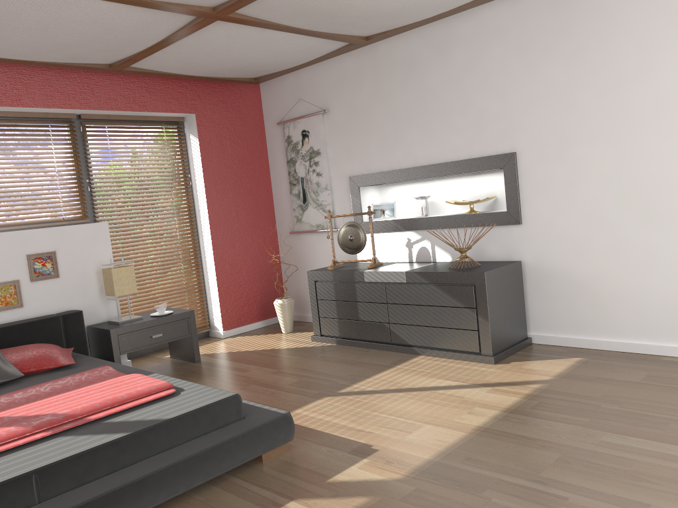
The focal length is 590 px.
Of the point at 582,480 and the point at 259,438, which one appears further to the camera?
the point at 259,438

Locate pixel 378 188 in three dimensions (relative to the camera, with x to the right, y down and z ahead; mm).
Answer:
(359, -601, 5356)

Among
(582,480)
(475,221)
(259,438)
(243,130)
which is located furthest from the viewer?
(243,130)

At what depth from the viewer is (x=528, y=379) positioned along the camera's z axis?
3.45 metres

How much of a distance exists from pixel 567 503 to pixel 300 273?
4.03 meters

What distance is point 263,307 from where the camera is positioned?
5908 millimetres

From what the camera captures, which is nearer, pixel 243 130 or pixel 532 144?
pixel 532 144

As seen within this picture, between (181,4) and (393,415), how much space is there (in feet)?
8.52

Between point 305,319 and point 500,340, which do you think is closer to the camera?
point 500,340

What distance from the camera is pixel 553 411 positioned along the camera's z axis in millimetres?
2931

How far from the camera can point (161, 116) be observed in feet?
17.4

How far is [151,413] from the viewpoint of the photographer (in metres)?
2.61

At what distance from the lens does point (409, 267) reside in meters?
4.44

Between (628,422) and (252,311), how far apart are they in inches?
149

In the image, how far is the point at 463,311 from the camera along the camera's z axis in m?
3.94

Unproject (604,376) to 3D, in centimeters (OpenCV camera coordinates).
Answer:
(152, 70, 336)

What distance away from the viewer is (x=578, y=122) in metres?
3.80

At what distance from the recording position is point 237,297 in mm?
5677

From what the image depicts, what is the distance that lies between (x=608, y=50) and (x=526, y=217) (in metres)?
1.17

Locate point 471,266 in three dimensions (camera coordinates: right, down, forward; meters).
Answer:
(0.93, 0.09, 4.11)

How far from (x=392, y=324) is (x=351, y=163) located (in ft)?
5.21

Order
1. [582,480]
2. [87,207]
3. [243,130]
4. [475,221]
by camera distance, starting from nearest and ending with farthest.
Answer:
[582,480] → [475,221] → [87,207] → [243,130]

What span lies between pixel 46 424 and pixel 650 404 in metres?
2.80
